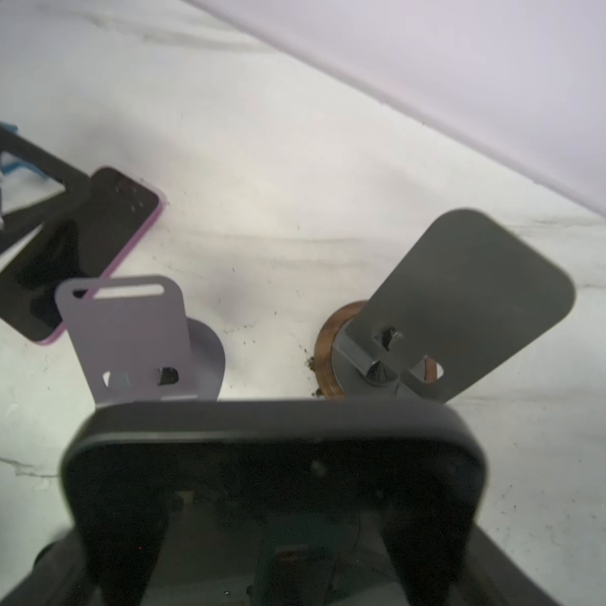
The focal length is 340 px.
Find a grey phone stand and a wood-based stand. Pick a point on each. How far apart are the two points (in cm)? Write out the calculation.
Grey phone stand: pixel (127, 325), depth ~ 17.2 cm
Wood-based stand: pixel (463, 299), depth ~ 16.6 cm
Gap across the image ~ 16.7 cm
Depth gap = 17.2 - 16.6 = 0.6 cm
Total distance = sqrt(gap across the image**2 + depth gap**2) = sqrt(16.7**2 + 0.6**2) = 16.7 cm
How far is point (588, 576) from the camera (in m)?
0.222
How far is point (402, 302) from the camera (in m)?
0.183
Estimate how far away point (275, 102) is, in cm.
36.0
